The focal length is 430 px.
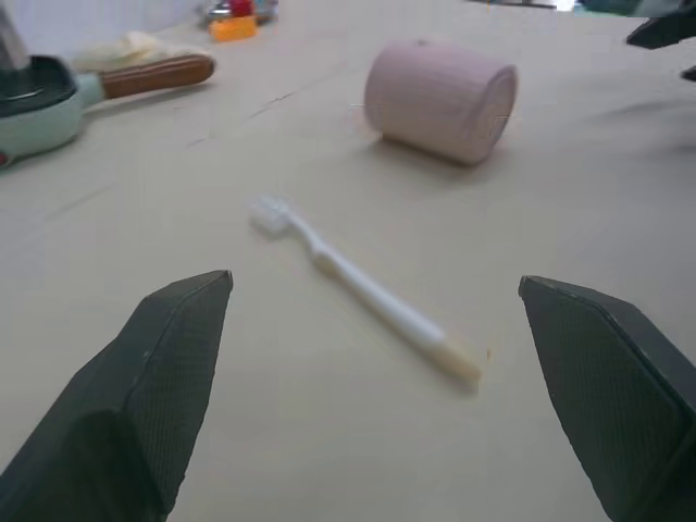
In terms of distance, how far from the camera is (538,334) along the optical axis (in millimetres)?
94

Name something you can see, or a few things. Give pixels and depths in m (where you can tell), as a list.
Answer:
- mug (442, 101)
- toothbrush (365, 294): 0.226 m

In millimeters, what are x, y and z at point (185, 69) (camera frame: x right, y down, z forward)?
(-173, -207, 453)

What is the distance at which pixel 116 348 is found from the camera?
64mm

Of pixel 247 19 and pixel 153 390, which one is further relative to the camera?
pixel 247 19

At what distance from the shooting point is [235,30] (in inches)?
27.22

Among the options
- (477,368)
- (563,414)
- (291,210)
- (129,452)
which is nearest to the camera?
(129,452)

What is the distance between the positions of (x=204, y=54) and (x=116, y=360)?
1.777ft

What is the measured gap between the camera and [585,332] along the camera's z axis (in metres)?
0.076

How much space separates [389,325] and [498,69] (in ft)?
0.635

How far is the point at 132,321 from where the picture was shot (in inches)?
2.73

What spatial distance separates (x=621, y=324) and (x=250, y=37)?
2.456ft

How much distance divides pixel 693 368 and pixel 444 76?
0.280 m

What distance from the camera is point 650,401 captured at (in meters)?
0.061

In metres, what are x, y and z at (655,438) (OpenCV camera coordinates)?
(0.044, 0.025, 0.060)

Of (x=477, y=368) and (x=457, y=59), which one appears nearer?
(x=477, y=368)

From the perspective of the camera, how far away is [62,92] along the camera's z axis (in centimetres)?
37.7

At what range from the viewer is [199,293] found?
81 mm
